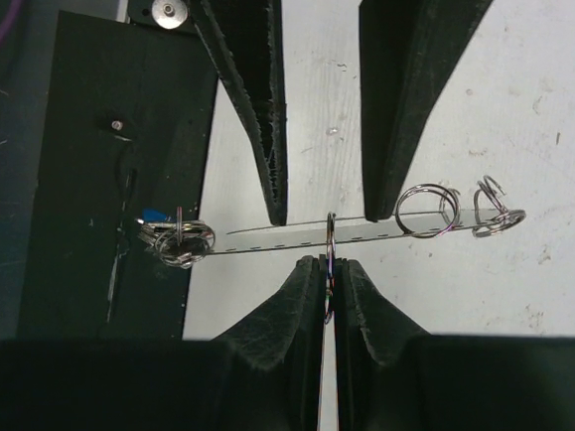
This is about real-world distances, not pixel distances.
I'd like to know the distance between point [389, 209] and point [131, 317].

approx 32.3 centimeters

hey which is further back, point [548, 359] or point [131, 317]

Point [131, 317] is further away.

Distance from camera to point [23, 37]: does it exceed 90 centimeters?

No.

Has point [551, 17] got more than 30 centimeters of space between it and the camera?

Yes.

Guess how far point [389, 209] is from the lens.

Point [389, 209] sits about 13.4 centimeters away.

